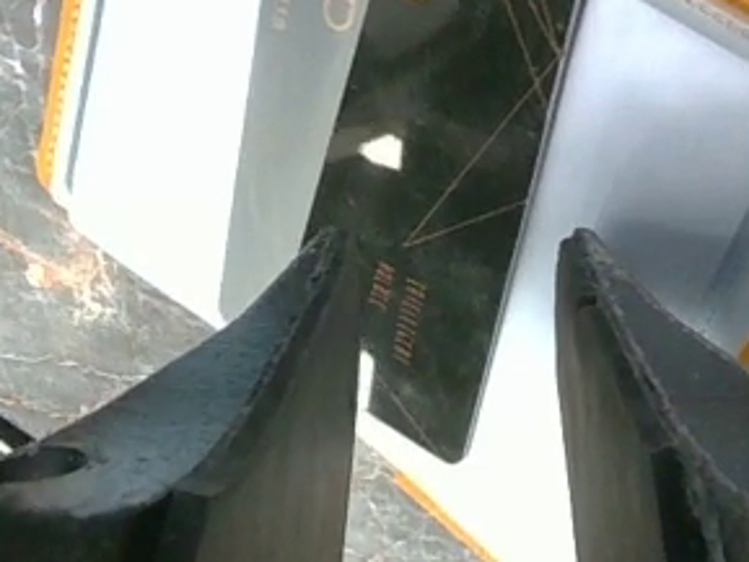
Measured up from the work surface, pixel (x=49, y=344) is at 0.000 meters.
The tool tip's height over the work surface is 0.026 meters.
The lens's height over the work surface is 0.144 meters.
